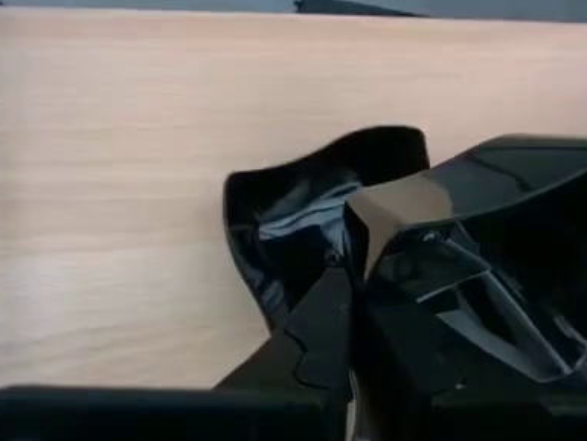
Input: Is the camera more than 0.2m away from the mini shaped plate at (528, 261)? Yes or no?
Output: no
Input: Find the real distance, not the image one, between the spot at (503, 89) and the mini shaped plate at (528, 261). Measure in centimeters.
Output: They're about 16.1cm apart.
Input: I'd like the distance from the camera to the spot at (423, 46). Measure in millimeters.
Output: 250mm from the camera.
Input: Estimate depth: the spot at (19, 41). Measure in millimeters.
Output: 205mm, roughly.
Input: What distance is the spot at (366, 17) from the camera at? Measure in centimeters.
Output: Depth: 24.5cm.
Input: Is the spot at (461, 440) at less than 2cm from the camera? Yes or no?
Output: no
